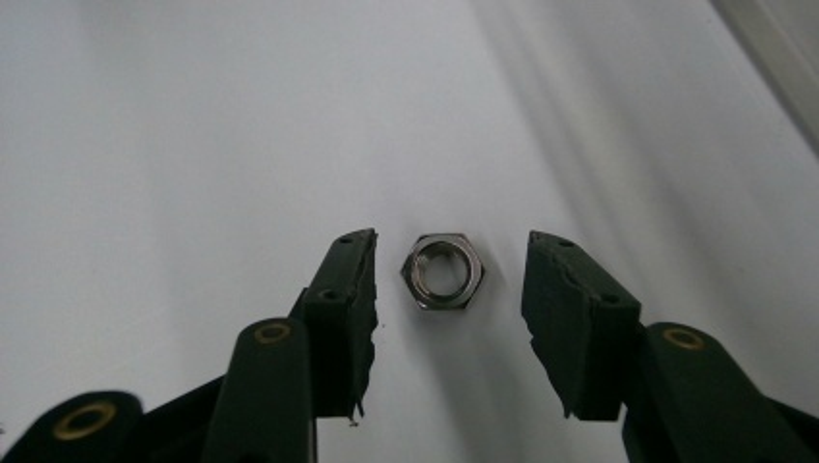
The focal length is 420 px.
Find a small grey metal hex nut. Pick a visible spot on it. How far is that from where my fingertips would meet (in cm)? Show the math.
Where the fingertips would meet: pixel (442, 255), depth ≈ 11.2 cm
Small grey metal hex nut: pixel (445, 244), depth ≈ 11.8 cm
Forward = object depth - fingertip depth = 11.8 - 11.2 = 0.6 cm
Right of the fingertips ≈ 0.1 cm
Down from the fingertips ≈ -0.3 cm
Straight-line distance = √(forward² + right² + down²) = √(0.6² + 0.1² + (-0.3)²) = 0.7 cm
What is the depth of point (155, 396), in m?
0.132
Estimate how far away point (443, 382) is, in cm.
11.8
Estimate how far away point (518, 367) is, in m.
0.115
